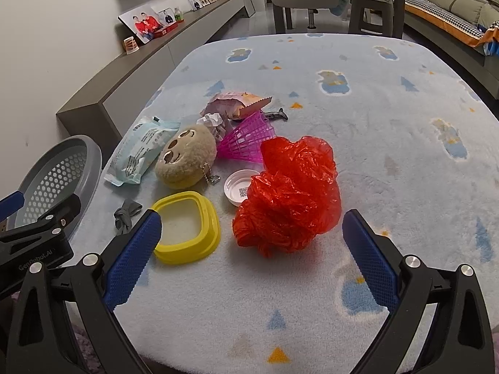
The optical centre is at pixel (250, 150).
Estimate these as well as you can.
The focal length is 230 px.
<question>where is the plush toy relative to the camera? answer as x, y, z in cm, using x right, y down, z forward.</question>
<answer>[-6.4, 0.3, 21.2]</answer>
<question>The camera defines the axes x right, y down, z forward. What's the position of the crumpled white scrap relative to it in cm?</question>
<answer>[-4.6, -4.2, 26.3]</answer>
